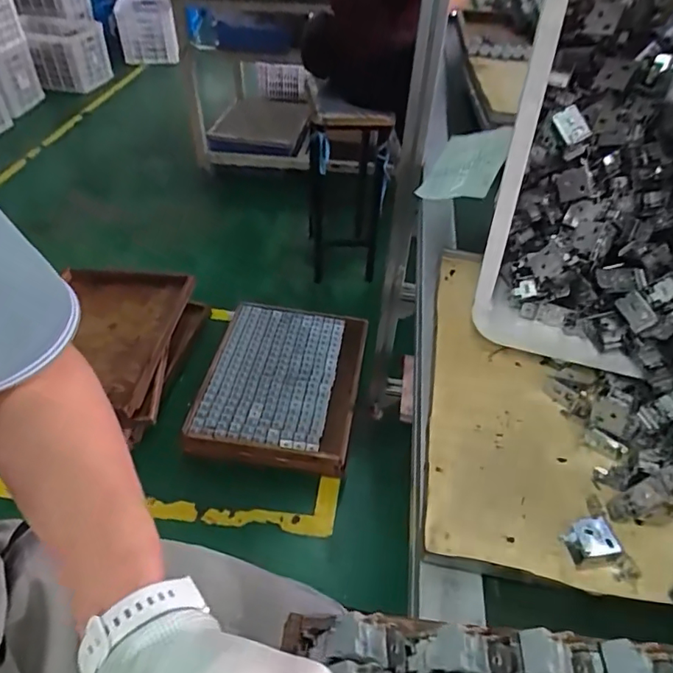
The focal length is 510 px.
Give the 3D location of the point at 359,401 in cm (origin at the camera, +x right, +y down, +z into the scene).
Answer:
(6.3, 17.7, 139.1)

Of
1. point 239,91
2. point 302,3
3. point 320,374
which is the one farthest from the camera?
point 239,91

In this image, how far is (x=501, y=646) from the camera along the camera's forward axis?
302 millimetres

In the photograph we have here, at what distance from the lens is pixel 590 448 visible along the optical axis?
476 millimetres

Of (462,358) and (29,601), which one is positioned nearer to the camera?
(29,601)

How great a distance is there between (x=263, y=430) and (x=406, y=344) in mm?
391

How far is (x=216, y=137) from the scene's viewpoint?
2.08m

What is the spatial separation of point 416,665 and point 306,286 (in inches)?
61.45

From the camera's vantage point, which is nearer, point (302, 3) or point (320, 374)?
point (320, 374)

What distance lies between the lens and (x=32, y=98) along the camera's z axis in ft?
7.62

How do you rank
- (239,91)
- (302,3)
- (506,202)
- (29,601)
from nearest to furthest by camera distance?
1. (29,601)
2. (506,202)
3. (302,3)
4. (239,91)

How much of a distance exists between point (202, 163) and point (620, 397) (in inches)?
73.38

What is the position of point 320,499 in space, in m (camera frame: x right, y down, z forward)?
(-0.037, 0.380, 1.192)

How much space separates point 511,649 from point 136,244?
1.86 meters

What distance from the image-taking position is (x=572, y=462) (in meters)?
0.47

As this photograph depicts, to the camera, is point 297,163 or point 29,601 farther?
point 297,163

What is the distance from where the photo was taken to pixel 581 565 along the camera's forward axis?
397mm

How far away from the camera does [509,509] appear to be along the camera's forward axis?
430 mm

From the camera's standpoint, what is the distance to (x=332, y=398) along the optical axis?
4.359ft

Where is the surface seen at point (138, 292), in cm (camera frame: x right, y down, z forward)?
(-53.7, -11.9, 139.1)

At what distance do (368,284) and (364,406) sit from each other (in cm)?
47.6

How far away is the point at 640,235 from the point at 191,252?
1.75m

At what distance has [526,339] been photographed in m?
0.54
